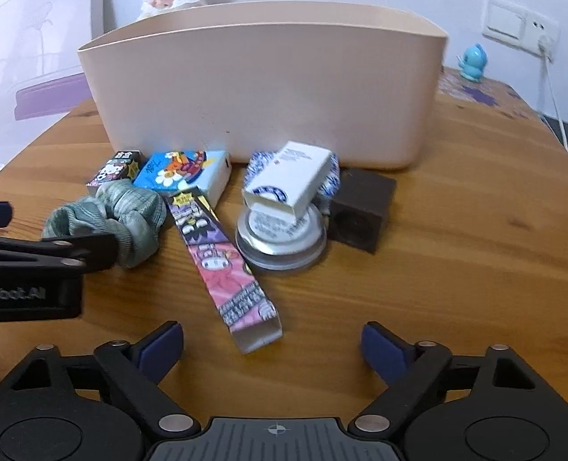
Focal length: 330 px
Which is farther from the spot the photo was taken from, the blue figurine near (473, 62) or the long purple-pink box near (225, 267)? the blue figurine
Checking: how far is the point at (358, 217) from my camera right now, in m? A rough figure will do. 0.19 m
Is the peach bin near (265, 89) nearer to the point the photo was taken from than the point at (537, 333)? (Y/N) N
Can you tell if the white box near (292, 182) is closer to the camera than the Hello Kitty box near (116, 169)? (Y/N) Y
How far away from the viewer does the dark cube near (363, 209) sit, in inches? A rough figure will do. 7 in
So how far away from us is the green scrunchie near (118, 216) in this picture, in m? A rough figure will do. 0.19 m
